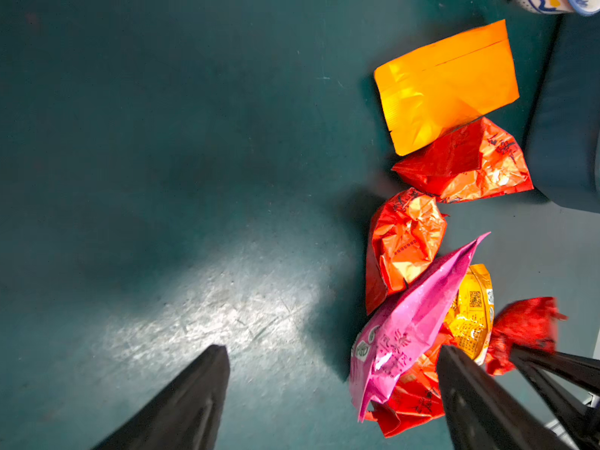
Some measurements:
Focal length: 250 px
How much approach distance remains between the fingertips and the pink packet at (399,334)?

approx. 4.4cm

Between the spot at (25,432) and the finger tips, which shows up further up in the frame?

the finger tips

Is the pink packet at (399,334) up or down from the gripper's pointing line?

down

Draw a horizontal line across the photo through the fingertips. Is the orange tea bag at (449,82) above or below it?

above

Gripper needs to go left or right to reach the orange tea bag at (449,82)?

right

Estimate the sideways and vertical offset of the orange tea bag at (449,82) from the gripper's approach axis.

right 7.6cm, up 8.9cm

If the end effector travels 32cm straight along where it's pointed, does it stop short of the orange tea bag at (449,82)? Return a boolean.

false

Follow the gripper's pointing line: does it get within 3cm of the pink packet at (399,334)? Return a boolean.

false

